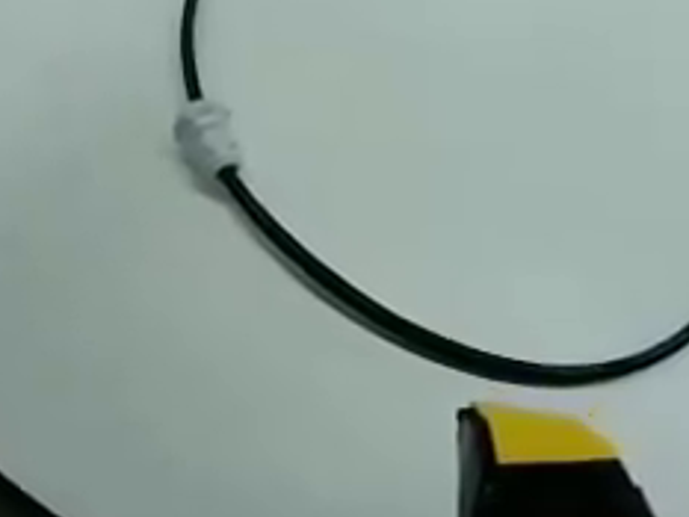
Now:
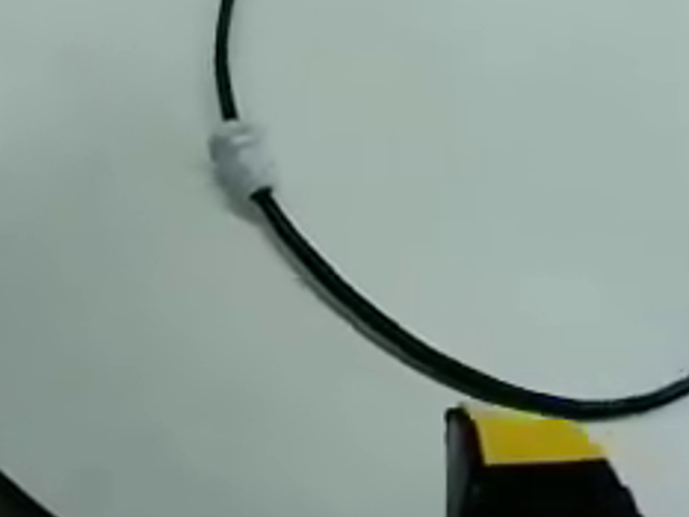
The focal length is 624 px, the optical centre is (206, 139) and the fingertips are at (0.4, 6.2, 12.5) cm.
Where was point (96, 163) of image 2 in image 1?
[67, 152]
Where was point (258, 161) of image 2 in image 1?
[222, 140]
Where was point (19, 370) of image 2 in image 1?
[1, 365]
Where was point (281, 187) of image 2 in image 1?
[245, 165]
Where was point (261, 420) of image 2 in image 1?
[236, 397]
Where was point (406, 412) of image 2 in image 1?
[385, 386]
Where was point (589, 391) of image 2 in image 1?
[563, 355]
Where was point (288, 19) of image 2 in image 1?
[254, 7]
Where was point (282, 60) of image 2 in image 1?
[248, 48]
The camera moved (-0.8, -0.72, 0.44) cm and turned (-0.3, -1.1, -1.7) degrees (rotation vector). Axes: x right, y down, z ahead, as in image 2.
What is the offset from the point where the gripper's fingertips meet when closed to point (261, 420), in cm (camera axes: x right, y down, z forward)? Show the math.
Match in image 1: (236, 397)
Lens distortion: too large to triangulate
Estimated depth ≈ 19.5 cm
Right of the camera ≈ 1.9 cm
Down from the camera ≈ 9.5 cm
From the fingertips = (right, down, depth) - fingertips = (1.9, 9.5, 19.5) - (0.4, 6.2, 12.5) = (1.5, 3.3, 7.0) cm
Would closing now pinch that exact spot? no
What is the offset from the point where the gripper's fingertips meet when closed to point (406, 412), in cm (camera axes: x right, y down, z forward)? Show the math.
Match in image 1: (385, 386)
Lens distortion: too large to triangulate
Estimated depth ≈ 18.7 cm
Right of the camera ≈ 6.7 cm
Down from the camera ≈ 9.1 cm
From the fingertips = (right, down, depth) - fingertips = (6.7, 9.1, 18.7) - (0.4, 6.2, 12.5) = (6.3, 2.9, 6.2) cm
Would closing now pinch that exact spot? no
